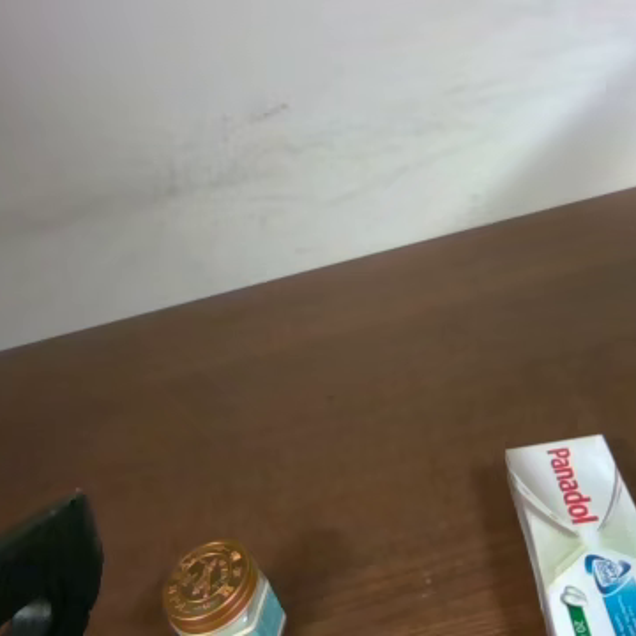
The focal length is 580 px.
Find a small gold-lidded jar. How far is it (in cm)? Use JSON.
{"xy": [221, 601], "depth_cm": 23.0}
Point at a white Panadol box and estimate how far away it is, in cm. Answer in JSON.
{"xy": [582, 523], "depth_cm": 25.0}
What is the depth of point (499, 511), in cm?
30.3
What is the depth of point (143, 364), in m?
0.540
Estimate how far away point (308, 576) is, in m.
0.295
